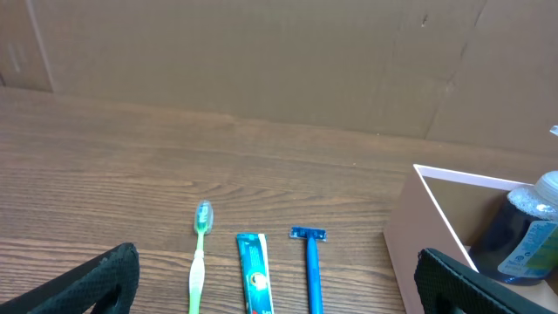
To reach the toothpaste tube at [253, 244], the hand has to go left.
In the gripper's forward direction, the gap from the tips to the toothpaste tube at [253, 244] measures 15.9 cm.
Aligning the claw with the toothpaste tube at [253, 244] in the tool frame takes 2.8 cm to the left and 14.3 cm down.
